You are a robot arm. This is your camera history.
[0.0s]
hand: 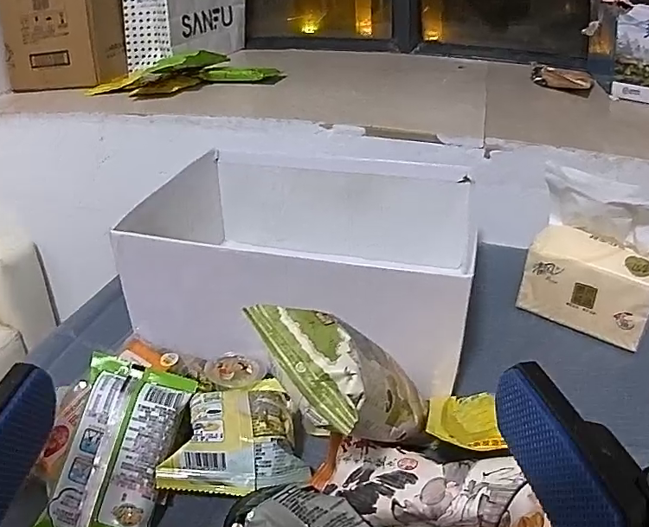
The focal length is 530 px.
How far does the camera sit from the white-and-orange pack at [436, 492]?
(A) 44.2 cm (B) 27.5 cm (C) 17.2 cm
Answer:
B
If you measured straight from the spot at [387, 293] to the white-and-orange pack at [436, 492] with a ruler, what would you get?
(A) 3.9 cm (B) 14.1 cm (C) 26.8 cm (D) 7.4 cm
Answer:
B
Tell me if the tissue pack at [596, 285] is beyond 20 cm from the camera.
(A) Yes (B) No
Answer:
A
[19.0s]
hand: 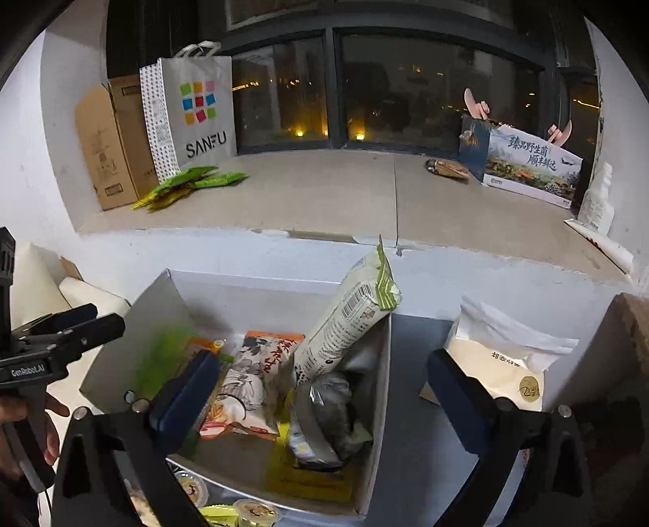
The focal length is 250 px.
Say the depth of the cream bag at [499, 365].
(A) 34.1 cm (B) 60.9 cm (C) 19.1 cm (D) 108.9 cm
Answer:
C
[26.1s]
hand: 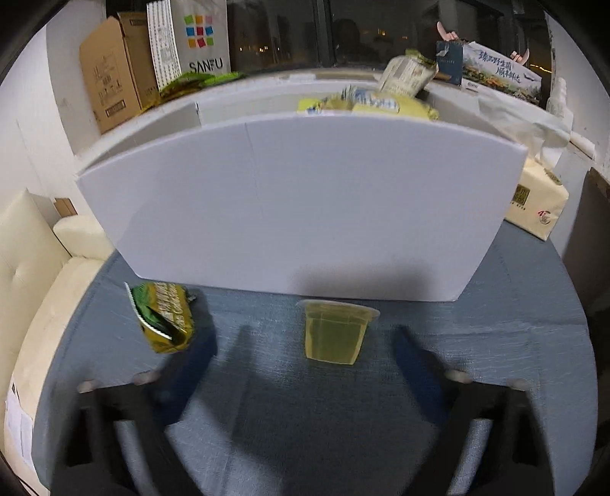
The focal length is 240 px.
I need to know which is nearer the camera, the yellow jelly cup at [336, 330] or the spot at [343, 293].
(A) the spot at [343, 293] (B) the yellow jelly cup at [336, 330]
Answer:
B
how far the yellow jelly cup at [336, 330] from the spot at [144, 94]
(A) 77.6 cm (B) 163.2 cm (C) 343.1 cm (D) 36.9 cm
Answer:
A
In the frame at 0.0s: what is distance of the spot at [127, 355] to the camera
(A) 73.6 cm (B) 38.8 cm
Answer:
B
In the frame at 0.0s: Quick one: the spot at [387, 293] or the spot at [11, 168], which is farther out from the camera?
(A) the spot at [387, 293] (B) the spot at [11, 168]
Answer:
B
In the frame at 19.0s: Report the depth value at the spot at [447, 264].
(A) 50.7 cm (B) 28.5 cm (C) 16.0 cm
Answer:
B
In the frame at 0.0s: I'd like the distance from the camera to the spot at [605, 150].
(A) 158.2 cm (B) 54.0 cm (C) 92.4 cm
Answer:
B
